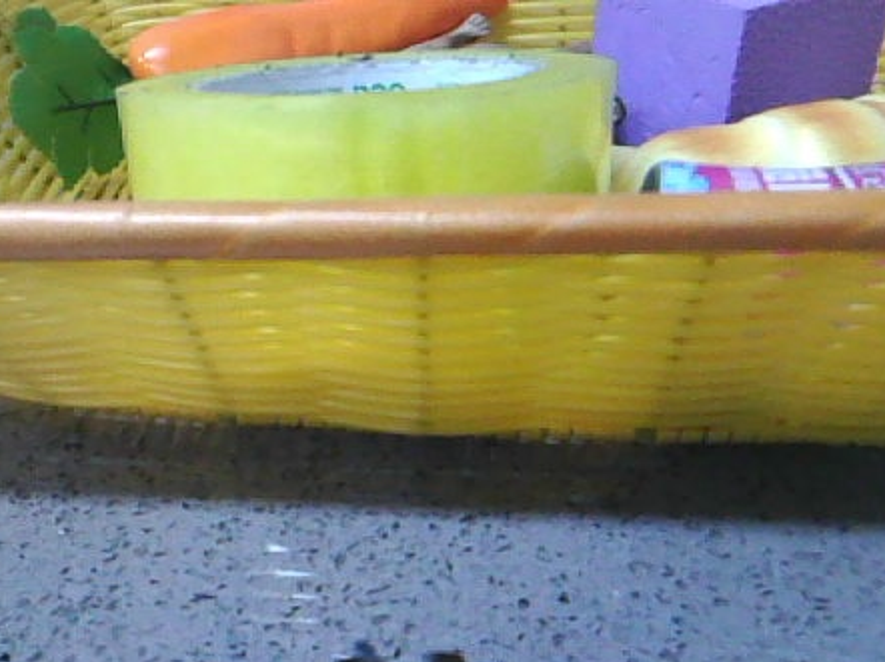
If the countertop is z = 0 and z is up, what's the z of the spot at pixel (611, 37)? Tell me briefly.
Its height is 0.045 m.
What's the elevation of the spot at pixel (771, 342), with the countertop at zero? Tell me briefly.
Its height is 0.045 m.
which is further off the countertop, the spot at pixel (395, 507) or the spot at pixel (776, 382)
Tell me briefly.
The spot at pixel (776, 382) is higher.
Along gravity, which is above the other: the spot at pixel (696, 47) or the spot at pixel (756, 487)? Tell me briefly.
It's the spot at pixel (696, 47).
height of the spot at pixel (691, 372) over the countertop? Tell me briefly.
It's 0.035 m up.
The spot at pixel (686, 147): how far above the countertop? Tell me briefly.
Its height is 0.043 m.
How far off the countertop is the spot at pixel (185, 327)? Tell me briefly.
It's 0.044 m up.
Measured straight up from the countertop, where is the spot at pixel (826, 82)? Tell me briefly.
Its height is 0.038 m.
